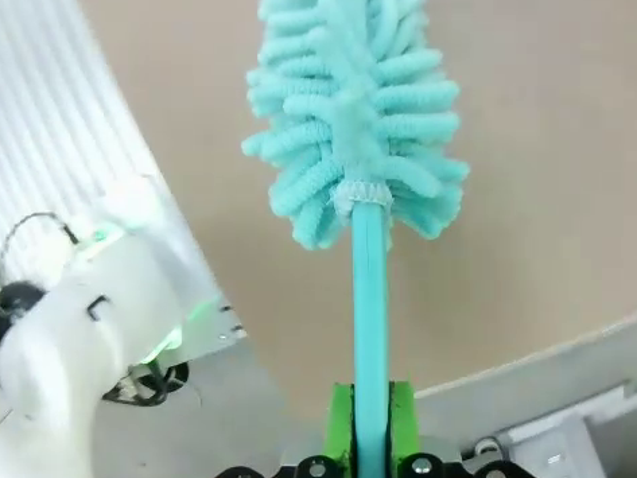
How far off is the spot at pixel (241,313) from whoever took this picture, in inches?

Looks like 17.4 inches.

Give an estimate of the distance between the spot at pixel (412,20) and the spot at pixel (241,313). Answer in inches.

My estimate is 13.5 inches.

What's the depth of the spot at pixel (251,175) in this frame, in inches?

About 15.7 inches.

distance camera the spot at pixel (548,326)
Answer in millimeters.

Depth: 399 millimeters.

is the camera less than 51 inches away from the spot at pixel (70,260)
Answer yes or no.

yes

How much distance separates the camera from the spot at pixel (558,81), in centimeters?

Around 33.5 centimeters.

